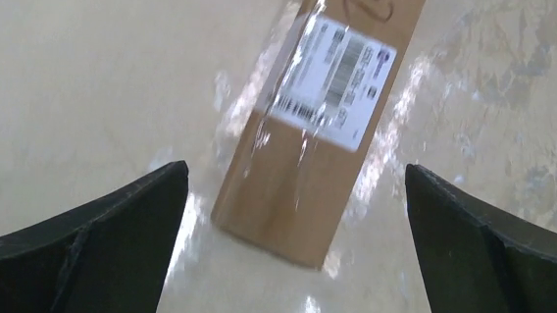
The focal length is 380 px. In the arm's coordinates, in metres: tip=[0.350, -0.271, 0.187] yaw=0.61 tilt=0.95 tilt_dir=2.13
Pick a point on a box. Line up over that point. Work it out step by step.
Box: pixel (308, 130)
Where the gripper would land: (288, 163)
Error right in the picture ≈ 0.014 m
Error up in the picture ≈ 0.021 m
Picture right, in the arm's axes = (cos(yaw), sin(yaw)) = (cos(0.61), sin(0.61)) = (0.820, 0.573)
Picture up, in the arm's axes = (-sin(yaw), cos(yaw)) = (-0.573, 0.820)
Move = error right × picture right + error up × picture up = 0.014 × (0.820, 0.573) + 0.021 × (-0.573, 0.820) = (-0.001, 0.025) m
Goal = tip + move = (0.350, -0.271) + (-0.001, 0.025) = (0.349, -0.246) m
Distance to move = √((-0.001)² + 0.025²) = 0.025 m
Lined up to begin with (within 0.02 m)? 0.025 ≥ 0.02, so no
